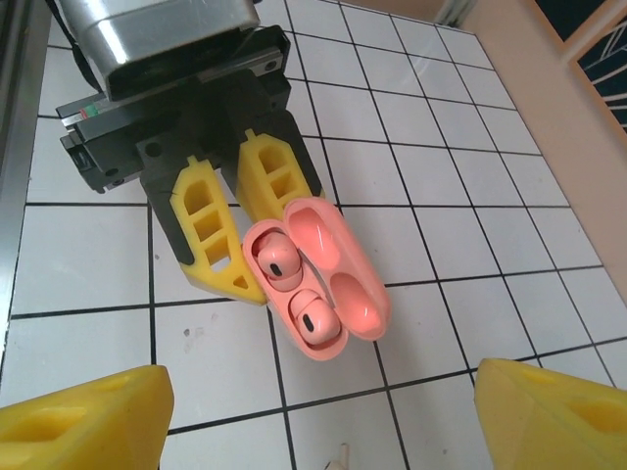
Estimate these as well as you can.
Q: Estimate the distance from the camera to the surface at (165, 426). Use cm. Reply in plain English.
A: Maybe 9.0 centimetres.
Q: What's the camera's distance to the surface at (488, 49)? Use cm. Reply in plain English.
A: Close to 73.3 centimetres.
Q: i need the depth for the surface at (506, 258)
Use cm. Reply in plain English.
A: Around 49.3 centimetres.
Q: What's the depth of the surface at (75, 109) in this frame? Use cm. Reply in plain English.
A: 13.9 centimetres.
